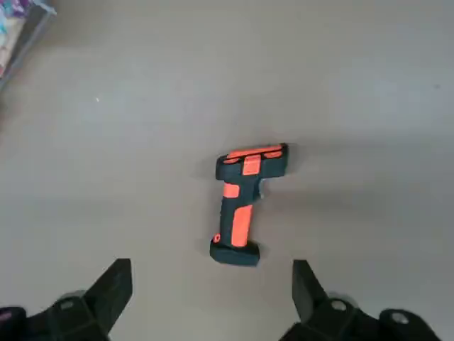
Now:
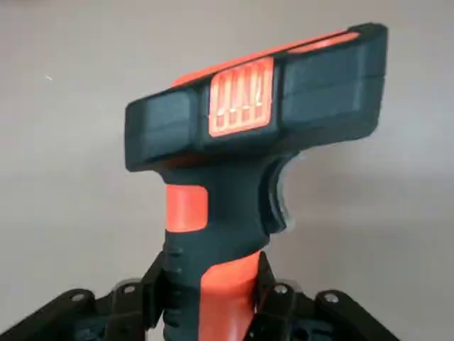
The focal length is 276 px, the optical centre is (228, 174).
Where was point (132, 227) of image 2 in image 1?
[161, 211]
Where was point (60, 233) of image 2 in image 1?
[107, 217]
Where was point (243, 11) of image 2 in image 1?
[241, 45]
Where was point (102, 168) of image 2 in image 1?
[137, 167]
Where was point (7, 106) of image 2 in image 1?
[60, 122]
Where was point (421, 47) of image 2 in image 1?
[374, 71]
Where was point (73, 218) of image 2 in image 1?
[116, 206]
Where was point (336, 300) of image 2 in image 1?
on the gripper
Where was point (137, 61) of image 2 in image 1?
[160, 85]
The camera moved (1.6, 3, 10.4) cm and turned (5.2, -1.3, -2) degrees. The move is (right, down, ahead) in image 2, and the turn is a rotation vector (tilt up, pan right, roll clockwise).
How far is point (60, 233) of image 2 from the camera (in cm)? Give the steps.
Match in image 1: (107, 217)
Lens distortion: small
Without the rotation = (107, 217) rotated by (-5.2, 1.3, 2) degrees = (110, 238)
Parallax in x = 110 − 60 = 50 px
Pixels from centre = 110 − 228 = -118 px
Depth = (focal length × move right − pixels from centre × move ahead) ÷ parallax = (276 × 1.6 − (-118) × 10.4) ÷ 50 = (441.6 − (-1227.2)) ÷ 50 = 1668.8 ÷ 50 = 33.4 cm
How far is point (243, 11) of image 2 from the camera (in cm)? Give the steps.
Match in image 1: (241, 45)
Lens distortion: small
Without the rotation = (241, 45) rotated by (-5.2, 1.3, 2) degrees = (251, 75)
Parallax in y = 75 − 11 = 64 px
Pixels from centre = 75 − 174 = -99 px
Depth = (focal length × move down − pixels from centre × move ahead) ÷ parallax = (276 × 3 − (-99) × 10.4) ÷ 64 = (828 − (-1029.6)) ÷ 64 = 1857.6 ÷ 64 = 29.0 cm
